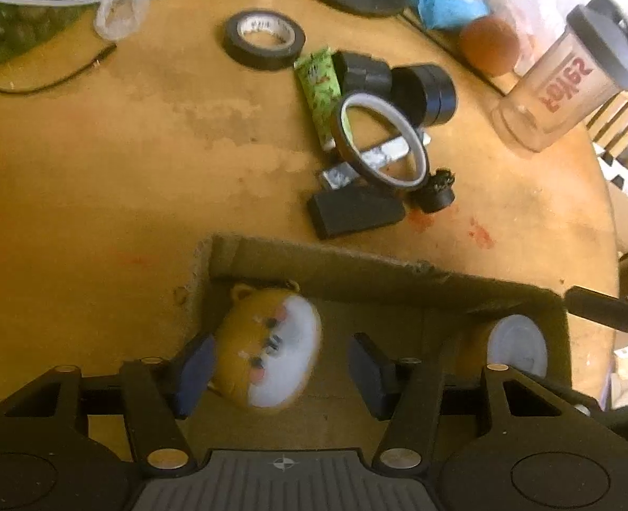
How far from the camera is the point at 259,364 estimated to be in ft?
0.60

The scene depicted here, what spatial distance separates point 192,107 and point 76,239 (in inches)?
5.25

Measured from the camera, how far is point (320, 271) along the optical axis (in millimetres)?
210

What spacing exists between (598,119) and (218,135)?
77.2 cm

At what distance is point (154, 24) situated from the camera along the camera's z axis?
0.30 m

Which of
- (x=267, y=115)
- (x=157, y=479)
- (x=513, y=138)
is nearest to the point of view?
(x=157, y=479)

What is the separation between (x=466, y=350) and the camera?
0.23 meters

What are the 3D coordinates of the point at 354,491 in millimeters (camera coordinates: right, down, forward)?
(7, 36, 53)

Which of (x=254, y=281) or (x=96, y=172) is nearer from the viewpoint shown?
(x=254, y=281)

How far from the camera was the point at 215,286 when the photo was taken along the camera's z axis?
0.715 feet

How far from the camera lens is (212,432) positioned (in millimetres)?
204

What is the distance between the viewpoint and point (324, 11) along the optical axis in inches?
14.62

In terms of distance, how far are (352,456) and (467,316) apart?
0.734 feet

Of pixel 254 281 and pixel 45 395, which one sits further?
pixel 254 281

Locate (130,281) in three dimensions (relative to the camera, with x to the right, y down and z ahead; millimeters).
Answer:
(-113, 16, 223)

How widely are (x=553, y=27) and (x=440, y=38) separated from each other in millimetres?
155

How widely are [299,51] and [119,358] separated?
0.929ft

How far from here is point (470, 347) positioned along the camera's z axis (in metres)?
0.23

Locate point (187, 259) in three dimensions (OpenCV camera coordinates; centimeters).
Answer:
(-8.0, 0.2, 23.9)

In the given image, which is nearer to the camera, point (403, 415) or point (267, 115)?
point (403, 415)

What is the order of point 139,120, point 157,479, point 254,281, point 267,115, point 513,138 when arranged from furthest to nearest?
point 513,138, point 267,115, point 139,120, point 254,281, point 157,479

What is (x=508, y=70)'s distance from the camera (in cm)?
39.8

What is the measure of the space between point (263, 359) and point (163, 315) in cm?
7.8
